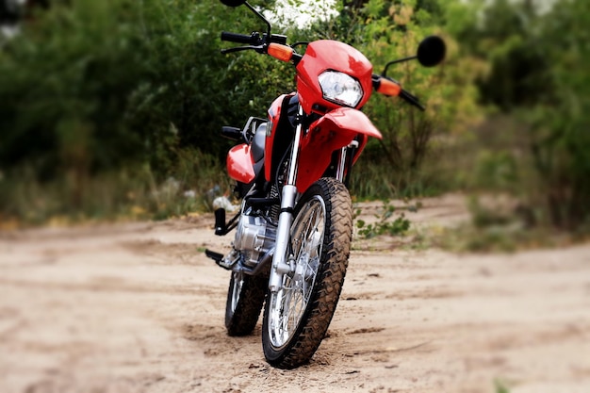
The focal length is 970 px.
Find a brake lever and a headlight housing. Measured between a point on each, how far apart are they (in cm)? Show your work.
Brake lever: pixel (244, 49), depth: about 359.2 cm
Headlight housing: pixel (340, 88), depth: about 336.4 cm
Gap across the image: about 38.3 cm
Depth gap = 359.2 - 336.4 = 22.8 cm
Distance = sqrt(gap across the image^2 + depth gap^2) = sqrt(38.3^2 + 22.8^2) = 44.6 cm
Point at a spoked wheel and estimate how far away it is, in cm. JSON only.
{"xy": [309, 276], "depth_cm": 335.2}
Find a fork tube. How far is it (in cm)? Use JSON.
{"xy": [286, 216], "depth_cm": 338.9}
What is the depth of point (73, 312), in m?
1.86
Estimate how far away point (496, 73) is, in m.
2.56
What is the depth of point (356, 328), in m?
3.99
